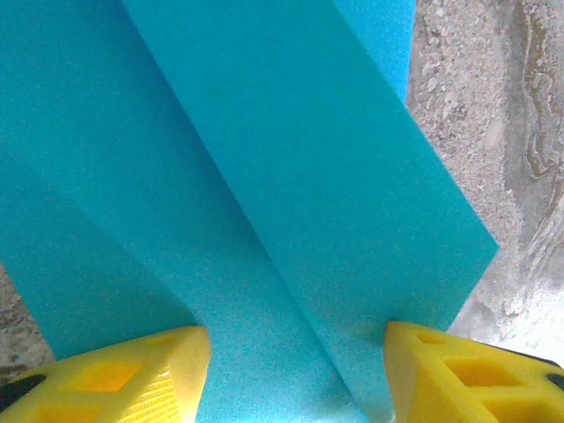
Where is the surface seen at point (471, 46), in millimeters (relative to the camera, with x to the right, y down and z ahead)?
(58, -52, 107)

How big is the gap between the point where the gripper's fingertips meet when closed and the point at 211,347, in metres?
0.021

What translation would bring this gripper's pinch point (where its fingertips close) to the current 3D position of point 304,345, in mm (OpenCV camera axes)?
(4, 4, 9)

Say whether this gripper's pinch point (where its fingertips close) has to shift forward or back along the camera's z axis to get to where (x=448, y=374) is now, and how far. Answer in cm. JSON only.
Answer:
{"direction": "back", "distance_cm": 3.0}

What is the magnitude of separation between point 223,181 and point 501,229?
0.154m

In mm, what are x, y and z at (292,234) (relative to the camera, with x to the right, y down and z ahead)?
(1, 5, 80)

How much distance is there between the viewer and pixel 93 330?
7.3 centimetres

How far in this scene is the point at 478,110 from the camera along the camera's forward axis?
0.121 metres

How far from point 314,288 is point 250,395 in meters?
0.042

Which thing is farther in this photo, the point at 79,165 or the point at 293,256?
the point at 293,256

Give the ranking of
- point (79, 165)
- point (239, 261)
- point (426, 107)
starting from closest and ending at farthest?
1. point (79, 165)
2. point (239, 261)
3. point (426, 107)

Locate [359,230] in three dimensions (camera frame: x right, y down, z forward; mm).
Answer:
(17, 4, 82)

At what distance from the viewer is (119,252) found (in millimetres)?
70

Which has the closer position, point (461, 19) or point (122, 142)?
point (122, 142)

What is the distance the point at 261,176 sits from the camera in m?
0.073

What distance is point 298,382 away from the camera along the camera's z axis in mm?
109

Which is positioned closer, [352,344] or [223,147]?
[223,147]

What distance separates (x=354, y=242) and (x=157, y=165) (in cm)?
4.8

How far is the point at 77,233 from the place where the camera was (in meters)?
0.065

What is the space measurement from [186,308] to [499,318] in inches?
8.42

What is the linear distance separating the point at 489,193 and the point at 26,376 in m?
0.165

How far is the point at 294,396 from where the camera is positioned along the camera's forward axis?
112 mm

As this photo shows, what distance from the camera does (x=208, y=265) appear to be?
7.9cm

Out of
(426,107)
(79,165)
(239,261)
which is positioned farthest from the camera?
(426,107)

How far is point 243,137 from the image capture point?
0.069 m

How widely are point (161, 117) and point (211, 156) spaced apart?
0.46 inches

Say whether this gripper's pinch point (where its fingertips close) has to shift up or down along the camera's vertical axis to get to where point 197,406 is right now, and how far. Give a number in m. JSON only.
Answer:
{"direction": "down", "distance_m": 0.019}
